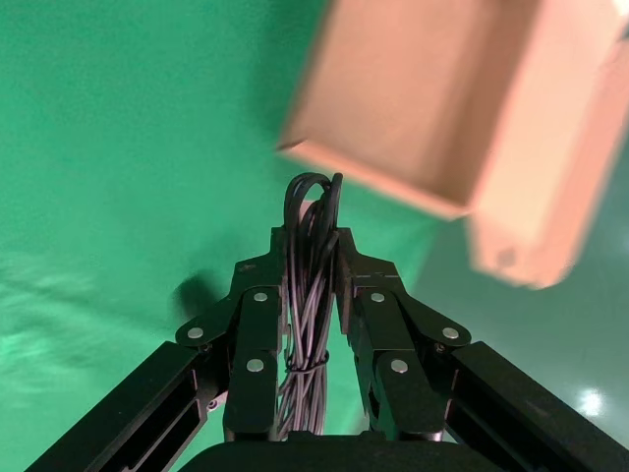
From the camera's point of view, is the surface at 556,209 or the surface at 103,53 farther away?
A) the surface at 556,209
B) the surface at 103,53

A) the surface at 556,209

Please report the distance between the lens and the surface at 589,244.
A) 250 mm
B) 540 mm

B) 540 mm

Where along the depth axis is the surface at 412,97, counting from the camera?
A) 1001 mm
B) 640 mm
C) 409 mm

C) 409 mm

